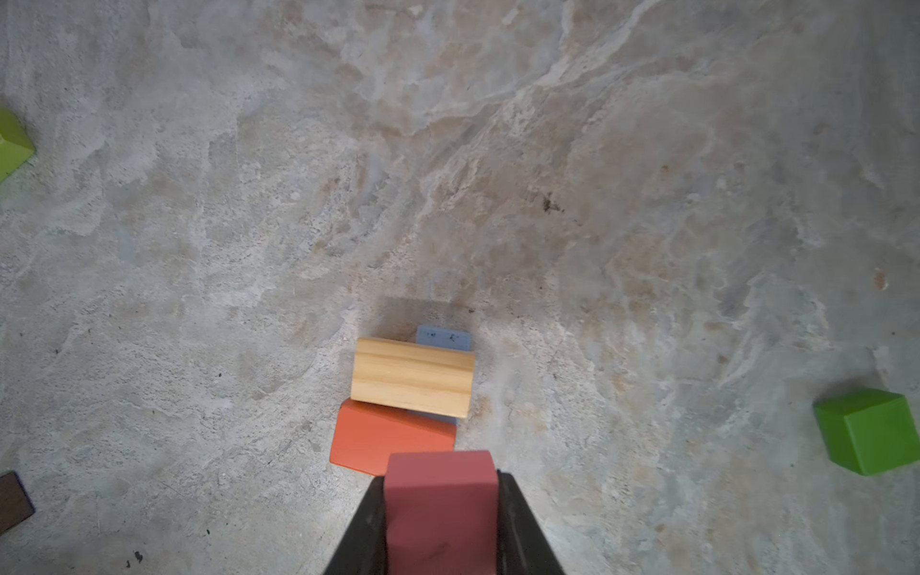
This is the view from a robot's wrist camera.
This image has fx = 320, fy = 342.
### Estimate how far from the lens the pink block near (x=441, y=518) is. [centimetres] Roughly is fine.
about 8 cm

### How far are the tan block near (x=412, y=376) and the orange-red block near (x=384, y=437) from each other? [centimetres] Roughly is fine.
about 3 cm

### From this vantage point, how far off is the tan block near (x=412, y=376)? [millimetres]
about 159 mm

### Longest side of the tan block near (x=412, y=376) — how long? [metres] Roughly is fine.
about 0.06 m

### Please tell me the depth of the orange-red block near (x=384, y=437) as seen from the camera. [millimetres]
about 160 mm

